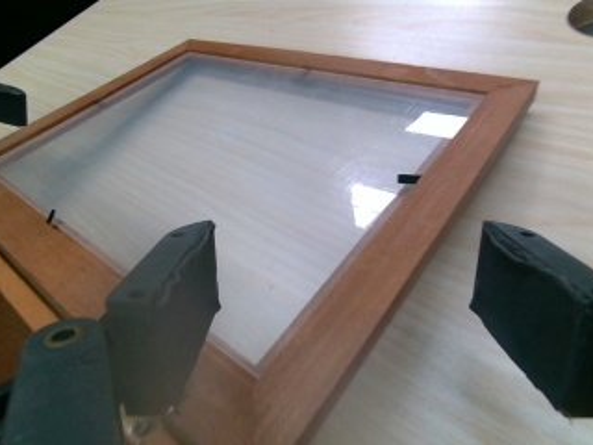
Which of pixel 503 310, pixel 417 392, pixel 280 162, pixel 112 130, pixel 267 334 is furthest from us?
pixel 112 130

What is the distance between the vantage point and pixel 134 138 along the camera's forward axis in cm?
28.8

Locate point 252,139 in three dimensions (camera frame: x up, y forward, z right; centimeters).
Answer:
(5.0, 24.5, -2.6)

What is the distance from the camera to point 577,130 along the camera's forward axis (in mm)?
177

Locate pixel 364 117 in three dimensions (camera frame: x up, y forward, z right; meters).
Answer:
(0.059, 0.226, 0.038)

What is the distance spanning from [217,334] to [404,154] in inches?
4.82

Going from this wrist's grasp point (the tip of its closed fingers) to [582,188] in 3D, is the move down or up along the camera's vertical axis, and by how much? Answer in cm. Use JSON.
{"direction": "up", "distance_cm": 2.0}

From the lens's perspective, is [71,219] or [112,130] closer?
[71,219]

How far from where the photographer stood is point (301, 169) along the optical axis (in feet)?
0.708

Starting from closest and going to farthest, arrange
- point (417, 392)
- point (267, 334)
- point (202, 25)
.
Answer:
point (417, 392) < point (267, 334) < point (202, 25)

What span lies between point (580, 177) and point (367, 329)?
0.404 ft

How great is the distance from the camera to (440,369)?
0.444 ft

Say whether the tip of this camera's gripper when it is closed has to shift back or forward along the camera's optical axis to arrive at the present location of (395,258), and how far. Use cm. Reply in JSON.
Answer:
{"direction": "forward", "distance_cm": 2.1}

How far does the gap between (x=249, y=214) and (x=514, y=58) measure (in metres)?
0.169

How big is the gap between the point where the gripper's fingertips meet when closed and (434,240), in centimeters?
4.0

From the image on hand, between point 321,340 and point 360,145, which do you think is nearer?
point 321,340

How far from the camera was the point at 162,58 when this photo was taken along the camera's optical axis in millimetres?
343

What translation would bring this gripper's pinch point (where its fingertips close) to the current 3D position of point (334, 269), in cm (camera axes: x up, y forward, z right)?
(-1.4, 6.0, 0.4)

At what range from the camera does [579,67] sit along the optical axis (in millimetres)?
199

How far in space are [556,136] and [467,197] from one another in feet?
0.209

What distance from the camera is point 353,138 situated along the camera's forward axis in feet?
0.718

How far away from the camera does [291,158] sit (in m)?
0.224

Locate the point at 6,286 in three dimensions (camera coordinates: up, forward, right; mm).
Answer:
(-23, 145, -102)

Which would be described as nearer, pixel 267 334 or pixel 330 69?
pixel 267 334

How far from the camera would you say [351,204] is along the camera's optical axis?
0.627 ft

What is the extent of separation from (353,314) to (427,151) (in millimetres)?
114
